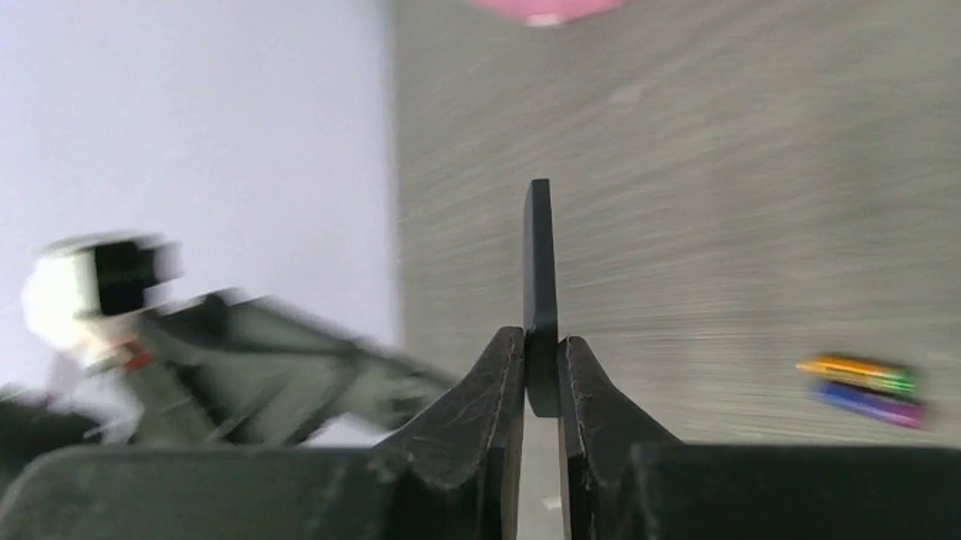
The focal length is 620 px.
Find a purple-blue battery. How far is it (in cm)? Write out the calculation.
Position in the image: (900, 413)
Opposite edges: (816, 389), (926, 419)
Apparent size = √((926 − 816)² + (419 − 389)²) = 114 px
True size ≈ 4.4 cm
Distance from the camera = focal length × true size ÷ apparent size = 620 × 4.4 ÷ 114 = 23.9 cm
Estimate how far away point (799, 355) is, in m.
0.29
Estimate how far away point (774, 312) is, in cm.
30.1
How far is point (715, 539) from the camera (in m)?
0.03
